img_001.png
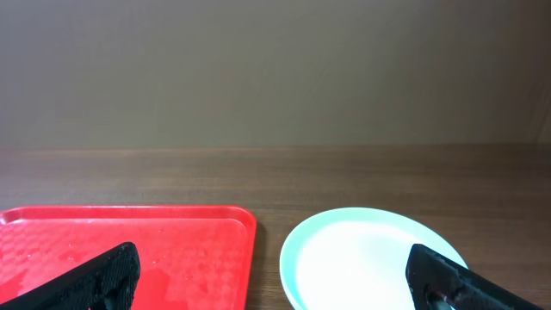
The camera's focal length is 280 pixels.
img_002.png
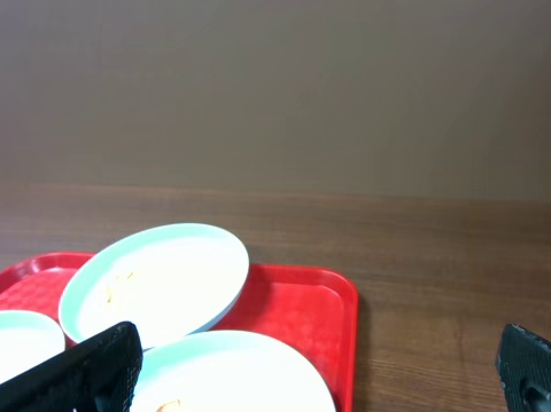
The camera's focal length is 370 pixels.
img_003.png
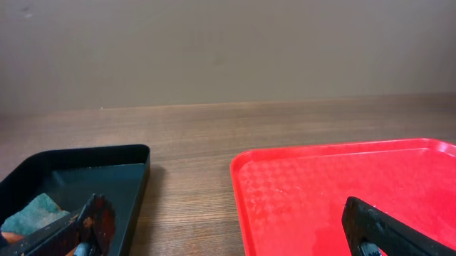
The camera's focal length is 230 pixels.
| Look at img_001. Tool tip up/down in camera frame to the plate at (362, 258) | down |
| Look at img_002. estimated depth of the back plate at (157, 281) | 15.8 inches |
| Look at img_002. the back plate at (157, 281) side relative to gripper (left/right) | left |
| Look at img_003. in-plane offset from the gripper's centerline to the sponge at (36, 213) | 8.6 inches to the left, then 5.1 inches down |
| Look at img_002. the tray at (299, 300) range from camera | 15.0 inches |
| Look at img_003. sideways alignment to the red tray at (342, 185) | 6.6 inches to the right |
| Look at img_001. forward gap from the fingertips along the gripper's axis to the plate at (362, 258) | 6.8 inches |
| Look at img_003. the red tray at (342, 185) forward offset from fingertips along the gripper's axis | 7.8 inches |
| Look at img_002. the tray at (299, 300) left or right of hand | left |
